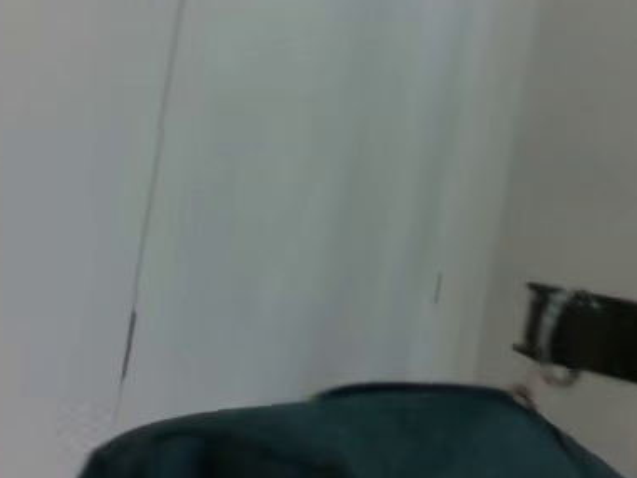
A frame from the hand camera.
- the spot at pixel [101, 140] to the spot at pixel [31, 445] straight line (cm): 18.5
- depth of the spot at pixel [31, 445] (cm): 60.4
- distant one of the spot at pixel [31, 443], the spot at pixel [567, 155]: spot at pixel [567, 155]
- nearer item, the spot at pixel [101, 140] vs the spot at pixel [424, 49]: spot at pixel [101, 140]
- the spot at pixel [617, 421] → the spot at pixel [31, 443] length (cm): 137.5
- depth of the spot at pixel [631, 57] (cm): 175.8
- distance from camera to the spot at pixel [617, 421] (cm): 178.1
